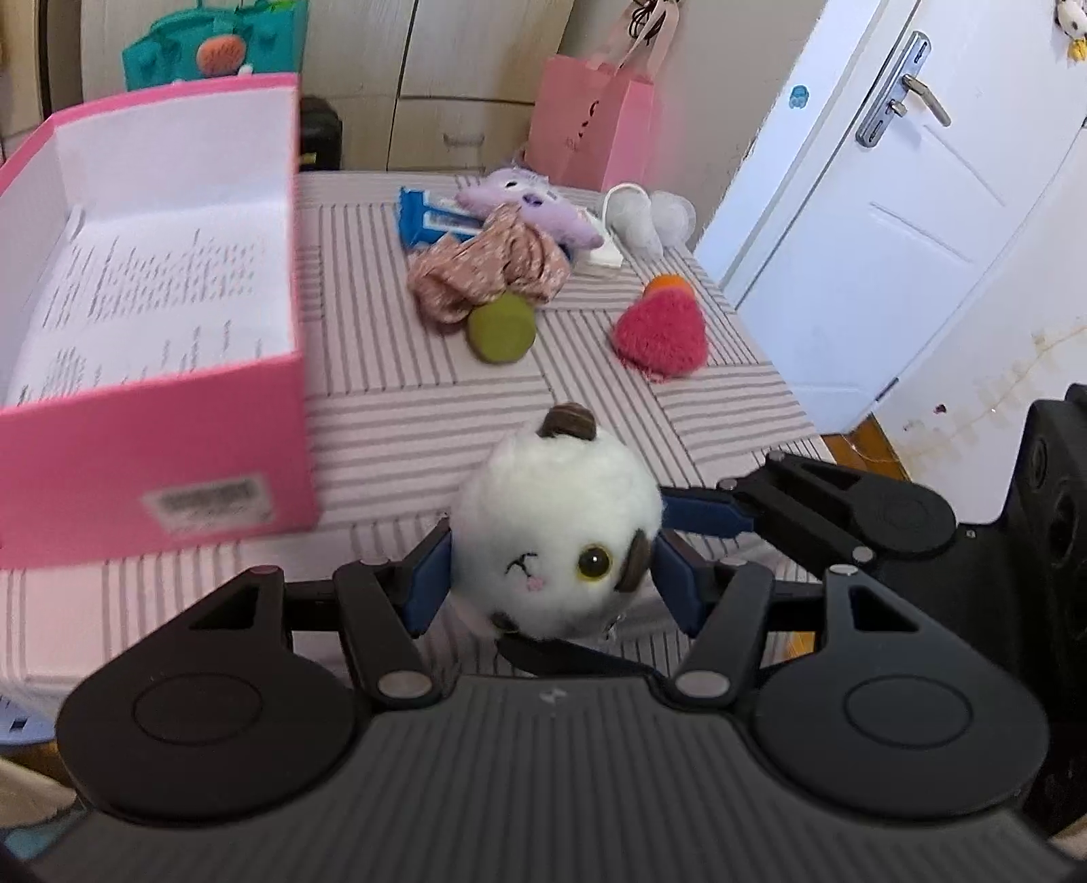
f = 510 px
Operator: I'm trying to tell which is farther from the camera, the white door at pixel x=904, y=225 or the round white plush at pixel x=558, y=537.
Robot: the white door
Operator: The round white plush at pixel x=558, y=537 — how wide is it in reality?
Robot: 7.4 centimetres
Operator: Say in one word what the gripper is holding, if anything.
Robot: Plush
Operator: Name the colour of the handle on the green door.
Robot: The door is white; its handle is silver.
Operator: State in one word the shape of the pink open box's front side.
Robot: Rectangular
